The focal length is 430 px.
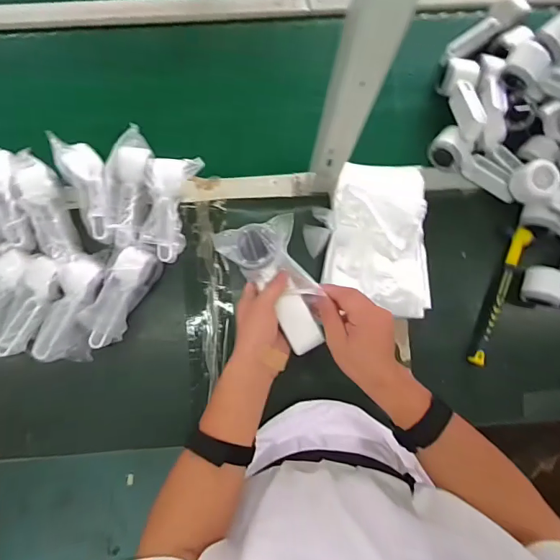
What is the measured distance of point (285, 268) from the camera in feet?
1.72

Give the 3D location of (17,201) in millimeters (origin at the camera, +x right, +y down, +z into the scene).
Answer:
(-411, -122, 673)

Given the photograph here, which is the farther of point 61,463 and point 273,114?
point 61,463

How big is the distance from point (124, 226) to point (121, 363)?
0.24 metres

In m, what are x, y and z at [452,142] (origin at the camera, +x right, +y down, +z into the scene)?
(0.285, -0.228, 0.709)

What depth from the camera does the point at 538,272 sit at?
0.70 meters

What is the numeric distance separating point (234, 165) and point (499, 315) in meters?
0.51

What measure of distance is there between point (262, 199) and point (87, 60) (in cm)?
49.1

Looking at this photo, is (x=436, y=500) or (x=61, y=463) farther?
(x=61, y=463)

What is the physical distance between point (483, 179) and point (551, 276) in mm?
197

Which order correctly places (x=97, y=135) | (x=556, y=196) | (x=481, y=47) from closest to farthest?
(x=556, y=196) → (x=481, y=47) → (x=97, y=135)

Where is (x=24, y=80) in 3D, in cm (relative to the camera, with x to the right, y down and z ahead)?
(-52.5, -40.9, 88.3)

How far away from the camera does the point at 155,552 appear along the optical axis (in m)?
0.41

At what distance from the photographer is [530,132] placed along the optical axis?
0.74 meters

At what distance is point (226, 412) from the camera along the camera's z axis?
475 mm

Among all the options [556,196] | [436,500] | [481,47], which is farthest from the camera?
[481,47]

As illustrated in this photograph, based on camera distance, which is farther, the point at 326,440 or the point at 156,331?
the point at 156,331

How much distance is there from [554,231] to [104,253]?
29.94 inches

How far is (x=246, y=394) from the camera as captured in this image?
482 mm

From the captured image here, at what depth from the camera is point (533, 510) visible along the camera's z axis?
41.8cm

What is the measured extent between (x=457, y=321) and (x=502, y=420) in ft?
0.59

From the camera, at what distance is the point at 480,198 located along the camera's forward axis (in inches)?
29.73

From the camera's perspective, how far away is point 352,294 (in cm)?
48.7
